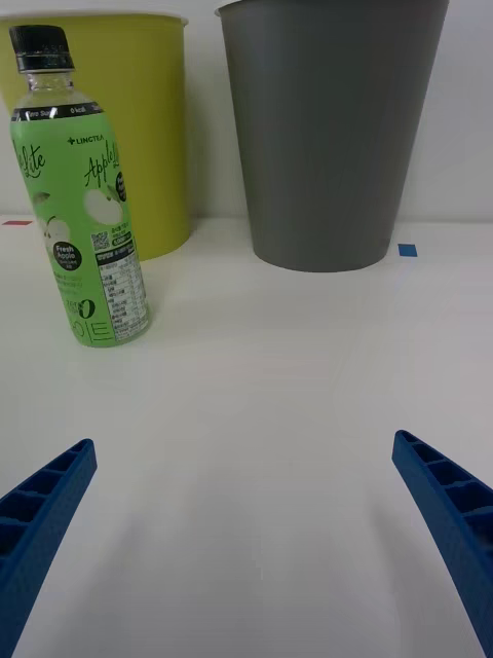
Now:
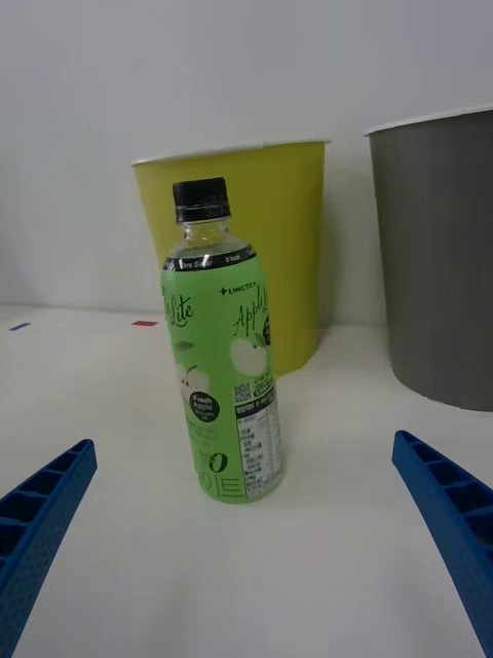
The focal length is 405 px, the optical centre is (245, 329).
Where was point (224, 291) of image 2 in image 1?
[72, 141]
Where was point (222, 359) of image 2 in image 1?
[78, 208]
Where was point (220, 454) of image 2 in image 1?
[87, 301]
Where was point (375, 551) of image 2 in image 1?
[218, 363]
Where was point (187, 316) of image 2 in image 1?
[40, 165]
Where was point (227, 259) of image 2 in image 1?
[72, 110]
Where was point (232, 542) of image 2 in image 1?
[103, 371]
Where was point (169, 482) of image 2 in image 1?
[47, 340]
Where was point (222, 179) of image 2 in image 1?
[60, 29]
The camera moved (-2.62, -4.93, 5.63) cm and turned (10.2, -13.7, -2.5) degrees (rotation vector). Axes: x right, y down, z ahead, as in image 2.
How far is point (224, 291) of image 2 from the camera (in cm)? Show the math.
In image 1: (72, 141)
Lens distortion: small
Corrected for the turn = (72, 141) rotated by (-10.2, 13.7, 2.5) degrees = (190, 227)
Shift in y = 227 - 291 = -64 px
Pixels from centre = 227 - 329 = -102 px
Depth = (focal length × move down - pixels from centre × move ahead) / shift = (405 × (-4.93) - (-102) × 5.63) / (-64) = (-1996.65 - (-574.26)) / (-64) = -1422.39 / (-64) = 22.2 cm
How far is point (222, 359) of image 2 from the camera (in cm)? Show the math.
In image 1: (78, 208)
Lens distortion: small
Corrected for the turn = (78, 208) rotated by (-10.2, 13.7, 2.5) degrees = (190, 284)
Shift in y = 284 - 359 = -75 px
Pixels from centre = 284 - 329 = -45 px
Depth = (focal length × move down - pixels from centre × move ahead) / shift = (405 × (-4.93) - (-45) × 5.63) / (-75) = (-1996.65 - (-253.35)) / (-75) = -1743.3 / (-75) = 23.2 cm
